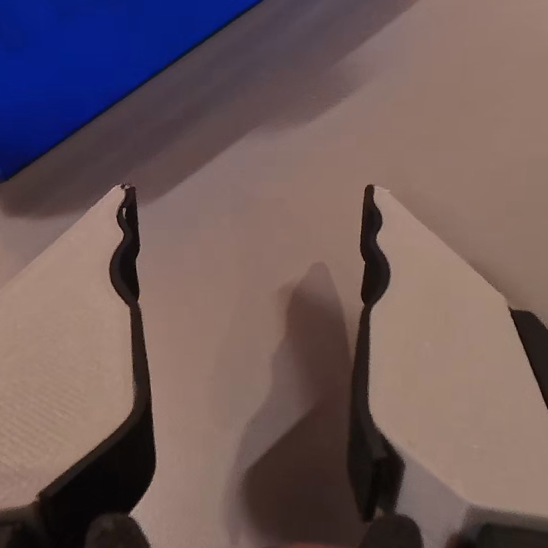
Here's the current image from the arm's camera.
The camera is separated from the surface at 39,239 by 218 millimeters.
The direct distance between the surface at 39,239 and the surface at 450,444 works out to 193 millimeters.
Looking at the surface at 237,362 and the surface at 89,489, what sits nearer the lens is the surface at 89,489.
